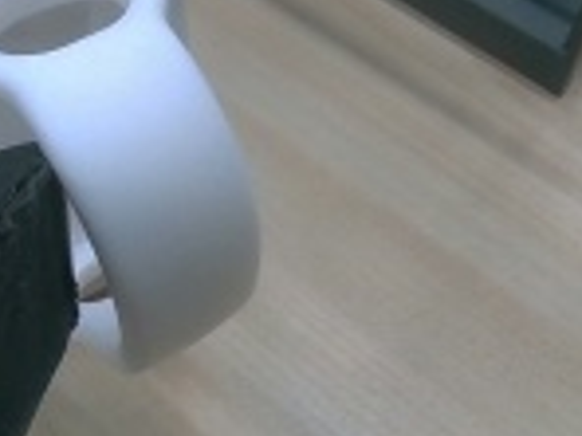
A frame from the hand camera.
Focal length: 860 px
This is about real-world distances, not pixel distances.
spatial distance the spot at pixel [332, 280] to the spot at pixel [233, 60]:
6.8 centimeters
larger camera distance the spot at pixel [355, 131] or the spot at pixel [194, 233]:
the spot at pixel [355, 131]
deeper of the spot at pixel [202, 386] and the handle at [155, 147]:
the spot at pixel [202, 386]
the handle at [155, 147]–the spot at pixel [446, 221] distance:
12.1 centimeters
foreground pick, the spot at pixel [332, 280] vs the spot at pixel [233, 60]:
the spot at pixel [332, 280]
distance from camera to the spot at pixel [532, 127]:
20.9 centimeters
